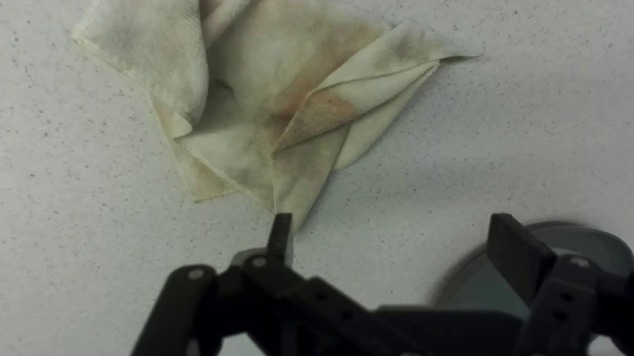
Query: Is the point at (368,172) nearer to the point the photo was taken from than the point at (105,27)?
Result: no
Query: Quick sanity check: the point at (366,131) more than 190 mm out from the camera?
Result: yes
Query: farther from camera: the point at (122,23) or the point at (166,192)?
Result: the point at (166,192)
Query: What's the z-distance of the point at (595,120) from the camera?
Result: ~345 mm
